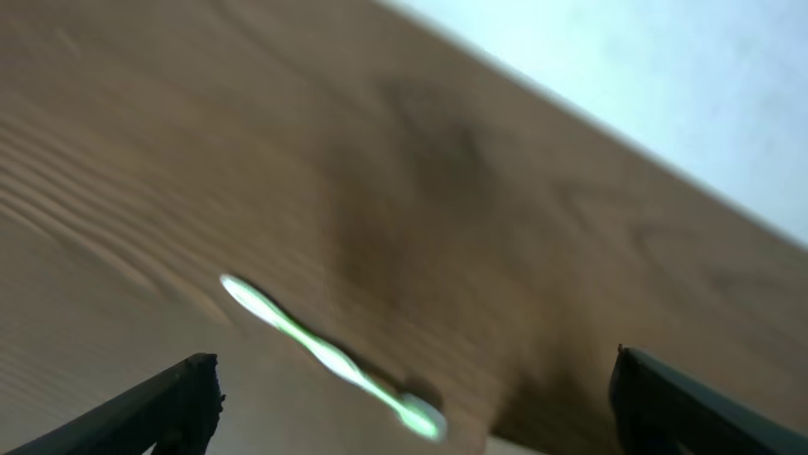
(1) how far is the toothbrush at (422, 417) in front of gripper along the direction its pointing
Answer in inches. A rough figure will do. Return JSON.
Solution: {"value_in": 5}
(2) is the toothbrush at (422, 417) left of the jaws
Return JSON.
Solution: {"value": false}
